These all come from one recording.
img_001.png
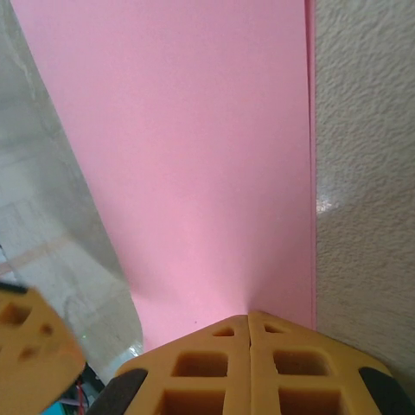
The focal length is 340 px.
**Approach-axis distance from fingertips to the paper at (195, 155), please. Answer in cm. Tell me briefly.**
0.6 centimetres in the pointing direction.

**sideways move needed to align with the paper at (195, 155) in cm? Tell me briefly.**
Should be 1.4 centimetres to the left.

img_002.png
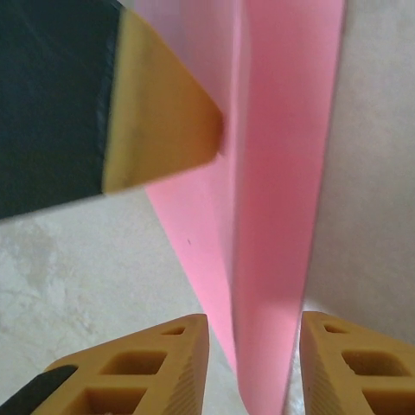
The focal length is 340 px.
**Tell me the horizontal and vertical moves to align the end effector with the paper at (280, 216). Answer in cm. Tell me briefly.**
0.8 centimetres to the right and 1.8 centimetres up, roughly.

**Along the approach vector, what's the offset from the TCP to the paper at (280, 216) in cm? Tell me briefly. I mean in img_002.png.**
Close to 3.1 centimetres.

